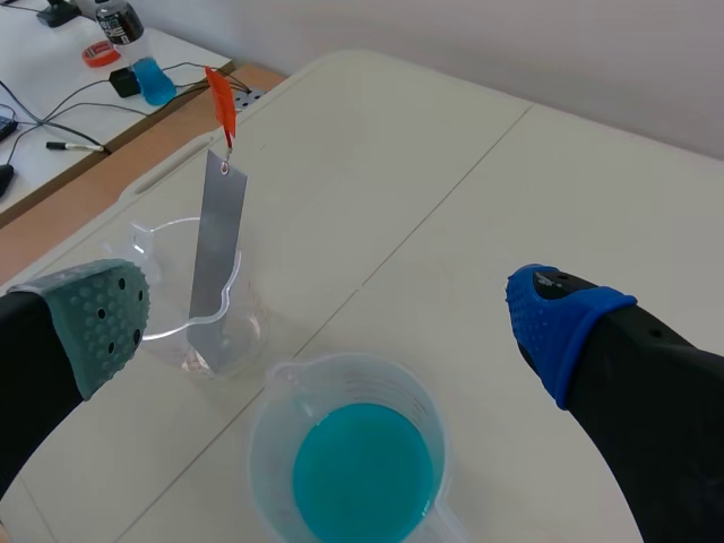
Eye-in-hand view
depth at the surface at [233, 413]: 303 millimetres
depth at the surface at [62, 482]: 291 millimetres
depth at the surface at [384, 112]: 468 millimetres
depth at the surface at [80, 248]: 409 millimetres
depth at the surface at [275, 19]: 828 millimetres
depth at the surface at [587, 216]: 356 millimetres
